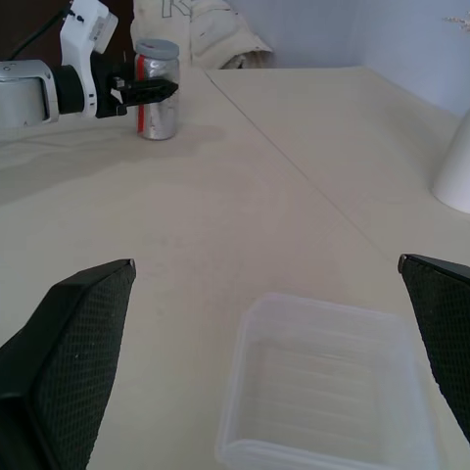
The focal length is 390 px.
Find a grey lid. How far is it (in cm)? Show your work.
Position in the image: (160, 49)
Edges: (135, 46), (179, 51)
Span in the image = sqrt((179 - 135)^2 + (51 - 46)^2) = 44 px
Real span: about 4.9 cm
Depth = focal length * real span / span in the image = 390 * 4.9 / 44 = 43.4 cm
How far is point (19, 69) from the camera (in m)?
0.357
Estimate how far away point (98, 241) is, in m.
0.332
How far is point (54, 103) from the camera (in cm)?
38.0
